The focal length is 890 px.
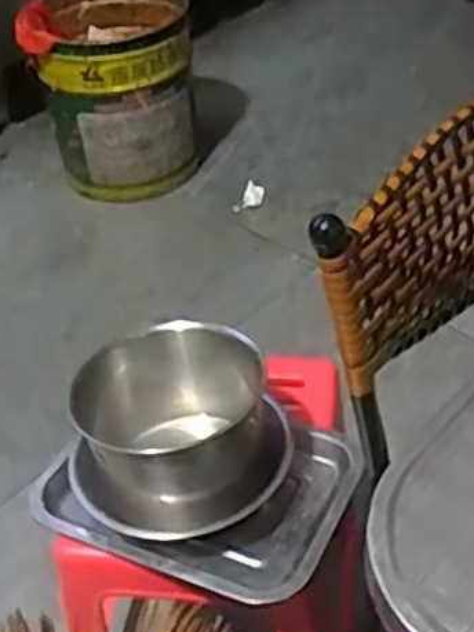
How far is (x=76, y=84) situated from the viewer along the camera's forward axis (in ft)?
4.954

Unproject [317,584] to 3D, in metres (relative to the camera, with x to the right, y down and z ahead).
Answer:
(0.061, 0.201, 0.677)

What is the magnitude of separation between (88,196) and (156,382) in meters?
0.969

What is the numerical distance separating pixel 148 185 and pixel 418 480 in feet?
4.213

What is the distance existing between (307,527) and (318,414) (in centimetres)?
13.7

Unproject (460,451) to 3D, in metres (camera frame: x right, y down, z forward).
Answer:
(0.119, 0.072, 0.475)

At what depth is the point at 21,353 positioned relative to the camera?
1.383 m

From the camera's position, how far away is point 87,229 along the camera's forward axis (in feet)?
5.288

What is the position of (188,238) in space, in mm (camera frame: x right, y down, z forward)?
(-87, -140, 1592)

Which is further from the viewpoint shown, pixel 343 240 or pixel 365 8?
pixel 365 8

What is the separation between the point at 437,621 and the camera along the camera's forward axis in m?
0.405

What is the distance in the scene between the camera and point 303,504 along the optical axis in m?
0.760

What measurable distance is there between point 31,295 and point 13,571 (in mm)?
468

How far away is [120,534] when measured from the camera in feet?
2.337

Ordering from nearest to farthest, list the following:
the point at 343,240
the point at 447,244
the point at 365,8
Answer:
the point at 343,240
the point at 447,244
the point at 365,8

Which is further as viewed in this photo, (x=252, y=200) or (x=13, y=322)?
(x=252, y=200)

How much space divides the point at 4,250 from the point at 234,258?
42.5 centimetres

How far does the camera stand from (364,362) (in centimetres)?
64.6

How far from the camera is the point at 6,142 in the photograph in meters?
1.874

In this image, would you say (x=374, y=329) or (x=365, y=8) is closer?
(x=374, y=329)

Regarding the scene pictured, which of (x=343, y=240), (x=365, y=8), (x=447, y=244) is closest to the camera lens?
(x=343, y=240)

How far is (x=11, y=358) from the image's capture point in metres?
1.374

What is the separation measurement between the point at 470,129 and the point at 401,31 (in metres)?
1.514
